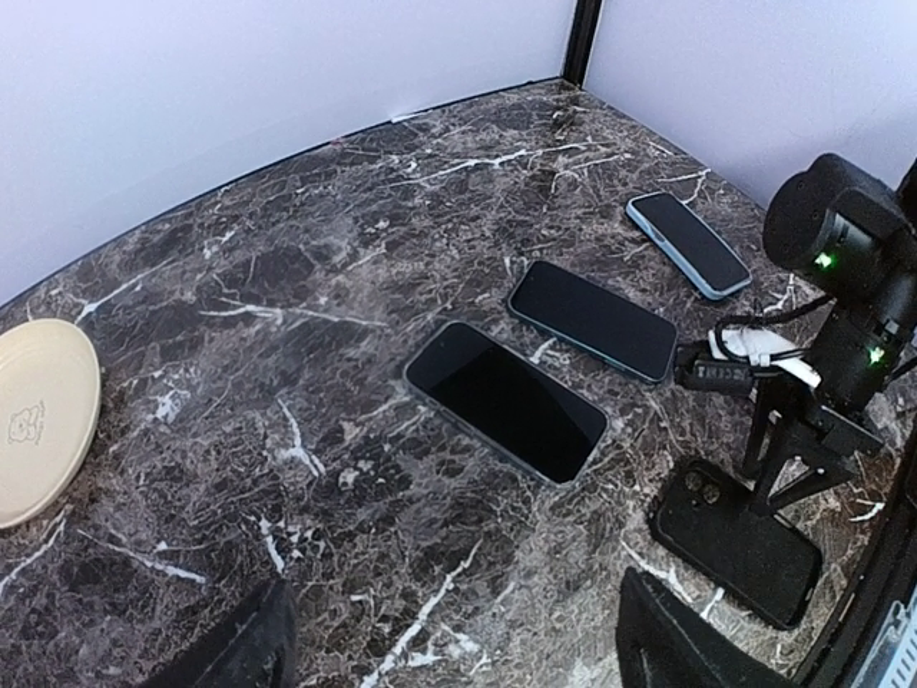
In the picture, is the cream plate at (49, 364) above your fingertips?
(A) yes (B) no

(A) yes

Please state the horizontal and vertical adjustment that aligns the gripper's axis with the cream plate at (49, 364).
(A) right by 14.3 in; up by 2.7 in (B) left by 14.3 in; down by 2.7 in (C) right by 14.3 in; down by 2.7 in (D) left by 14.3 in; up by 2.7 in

(B) left by 14.3 in; down by 2.7 in

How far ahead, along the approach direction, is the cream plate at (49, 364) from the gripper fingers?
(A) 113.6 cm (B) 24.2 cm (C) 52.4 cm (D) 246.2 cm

(B) 24.2 cm

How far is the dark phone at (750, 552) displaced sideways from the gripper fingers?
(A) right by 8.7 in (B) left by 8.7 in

(A) right by 8.7 in

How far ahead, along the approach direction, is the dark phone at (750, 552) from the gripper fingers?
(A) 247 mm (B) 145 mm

(B) 145 mm

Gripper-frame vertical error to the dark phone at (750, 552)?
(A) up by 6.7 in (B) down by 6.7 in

(B) down by 6.7 in

